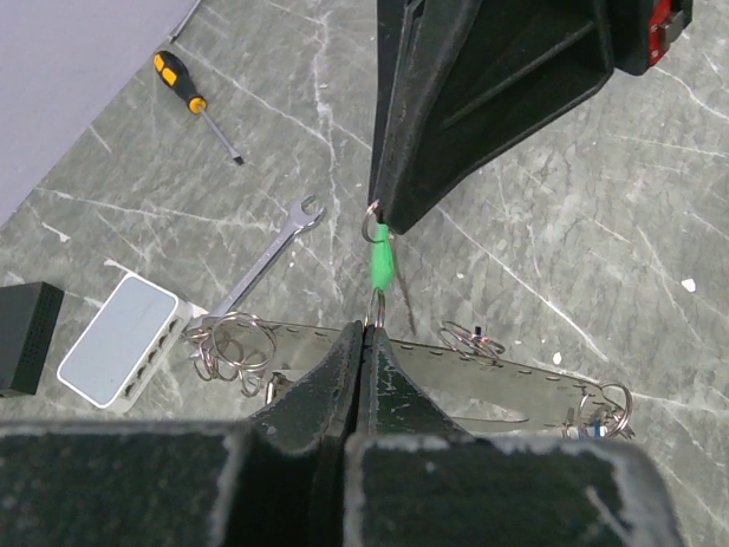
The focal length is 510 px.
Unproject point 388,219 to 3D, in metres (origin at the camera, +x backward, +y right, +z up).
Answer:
(-0.159, 0.008, 0.017)

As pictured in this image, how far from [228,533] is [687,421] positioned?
355 mm

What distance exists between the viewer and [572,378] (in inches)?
13.18

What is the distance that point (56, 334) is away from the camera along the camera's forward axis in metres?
0.477

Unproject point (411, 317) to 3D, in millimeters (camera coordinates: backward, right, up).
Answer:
(-390, 37, -34)

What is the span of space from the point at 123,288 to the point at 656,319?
425mm

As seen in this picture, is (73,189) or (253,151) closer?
(253,151)

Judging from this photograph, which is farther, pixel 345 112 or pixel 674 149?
pixel 345 112

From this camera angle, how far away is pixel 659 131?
40.4 cm

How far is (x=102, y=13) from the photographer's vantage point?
0.579 m

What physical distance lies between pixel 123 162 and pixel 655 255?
523 mm

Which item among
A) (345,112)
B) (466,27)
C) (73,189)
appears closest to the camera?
(466,27)

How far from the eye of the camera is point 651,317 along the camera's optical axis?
1.123 feet

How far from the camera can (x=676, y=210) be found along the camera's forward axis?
371 mm

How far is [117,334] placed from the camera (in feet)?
1.411

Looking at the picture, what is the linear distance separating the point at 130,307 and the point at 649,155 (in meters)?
0.446

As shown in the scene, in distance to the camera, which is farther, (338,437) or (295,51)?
(295,51)

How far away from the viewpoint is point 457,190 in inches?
16.94

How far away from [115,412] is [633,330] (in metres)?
0.401

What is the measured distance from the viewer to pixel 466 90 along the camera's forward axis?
0.455 feet

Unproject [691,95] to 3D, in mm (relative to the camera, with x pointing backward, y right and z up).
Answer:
(-411, 275, 150)

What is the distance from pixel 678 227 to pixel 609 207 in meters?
0.051

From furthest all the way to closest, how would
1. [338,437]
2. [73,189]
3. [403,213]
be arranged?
[73,189], [403,213], [338,437]
